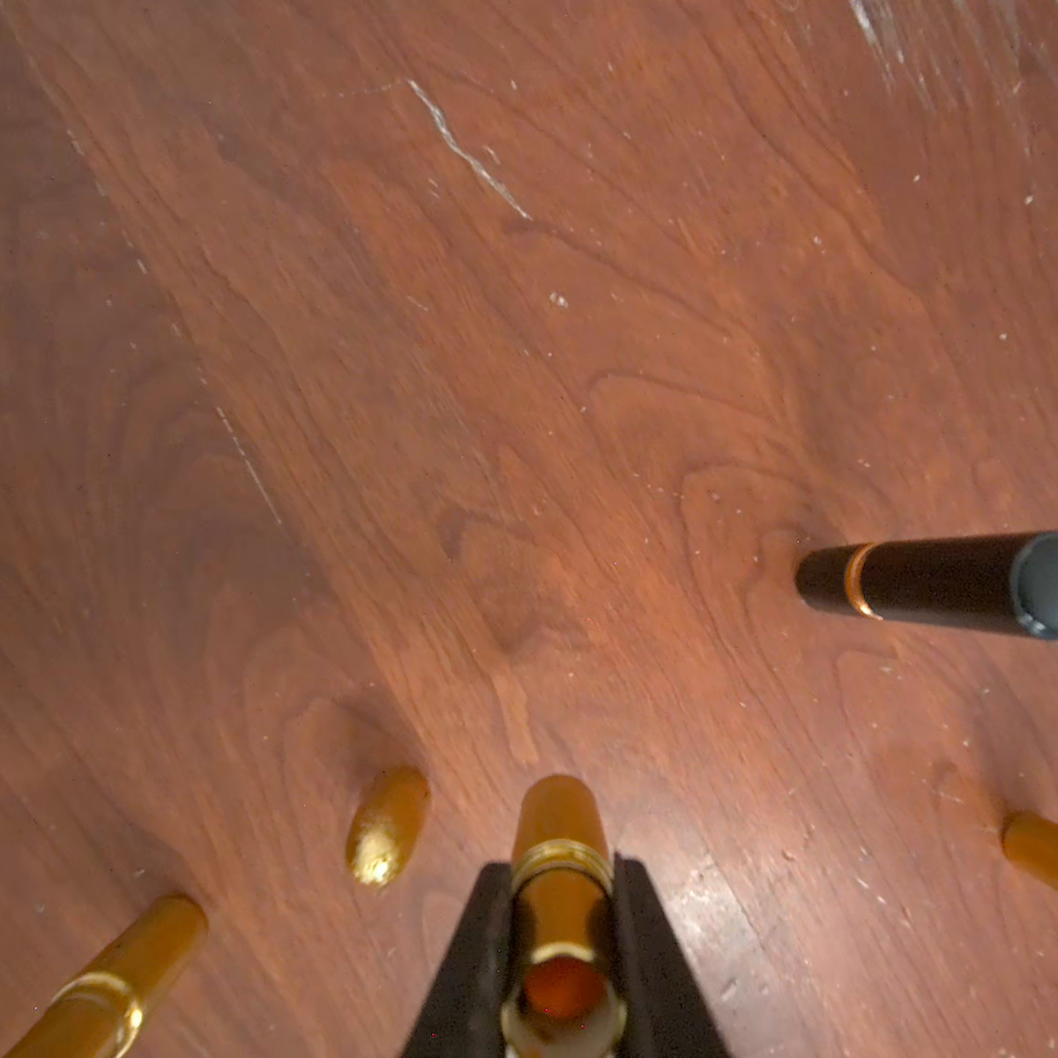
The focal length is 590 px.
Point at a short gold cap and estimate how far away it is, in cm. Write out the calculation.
Position in the image: (391, 825)
Edge pixels: (356, 812), (418, 837)
Apparent span = √((418 − 356)² + (837 − 812)²) = 67 px
Real span ≈ 1.6 cm
Depth = focal length × real span / apparent span = 590 × 1.6 / 67 = 14.1 cm
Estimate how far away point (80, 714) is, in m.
0.167
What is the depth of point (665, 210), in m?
0.194
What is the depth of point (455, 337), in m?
0.184
